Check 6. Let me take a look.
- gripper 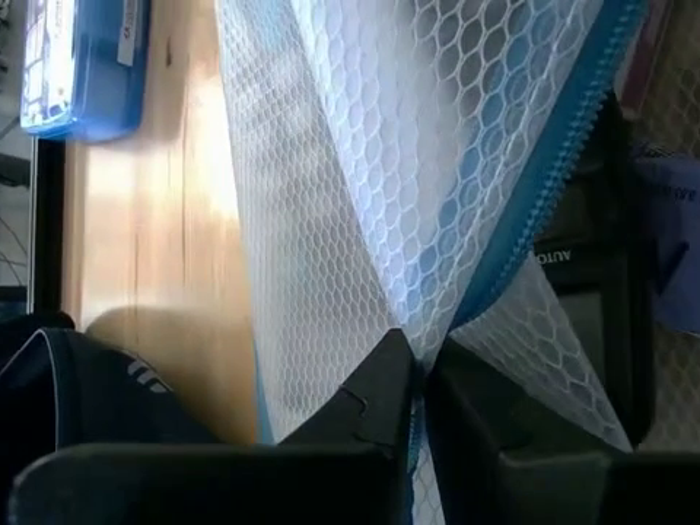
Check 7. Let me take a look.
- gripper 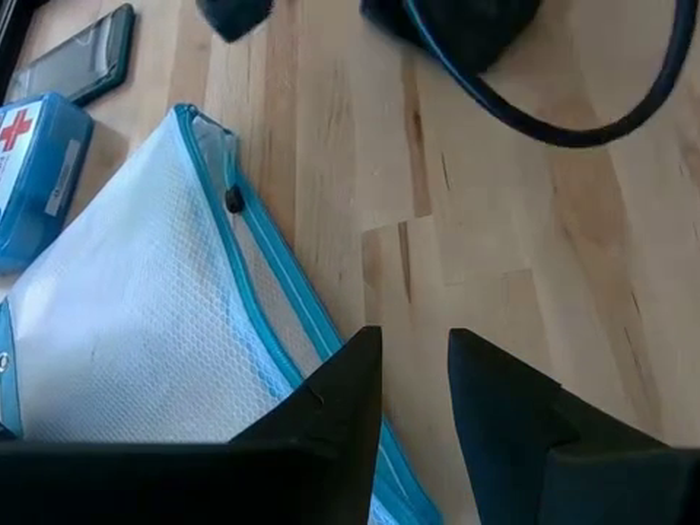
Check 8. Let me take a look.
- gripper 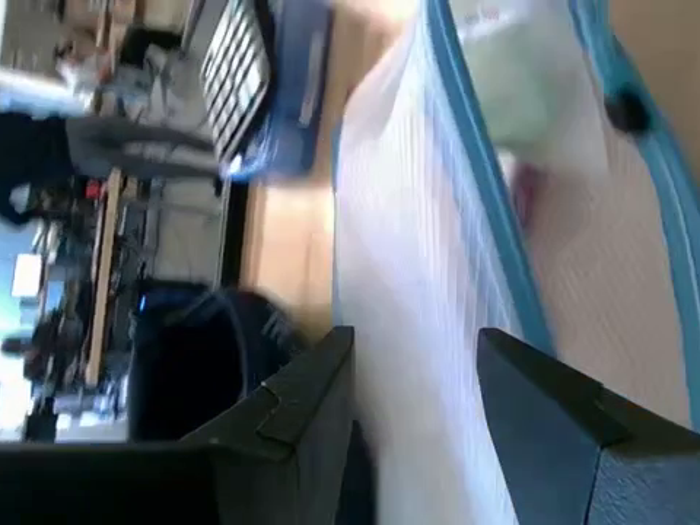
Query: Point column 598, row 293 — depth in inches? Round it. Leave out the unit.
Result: 7
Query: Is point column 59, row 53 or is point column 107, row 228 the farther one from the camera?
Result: point column 59, row 53
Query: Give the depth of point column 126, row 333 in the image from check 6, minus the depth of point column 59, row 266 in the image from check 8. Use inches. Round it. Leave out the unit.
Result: -118
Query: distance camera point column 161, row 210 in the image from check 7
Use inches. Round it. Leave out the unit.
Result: 12
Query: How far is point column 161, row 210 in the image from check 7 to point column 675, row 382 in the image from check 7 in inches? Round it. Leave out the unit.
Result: 11
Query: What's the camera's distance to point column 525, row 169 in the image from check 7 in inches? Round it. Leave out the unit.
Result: 10
